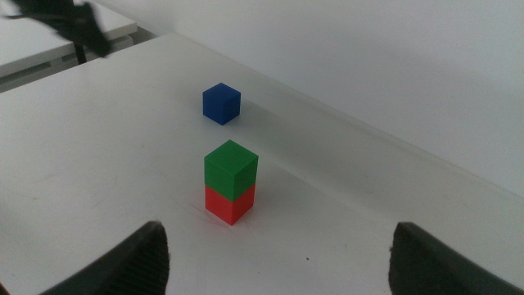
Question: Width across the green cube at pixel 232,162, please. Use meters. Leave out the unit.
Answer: 0.075

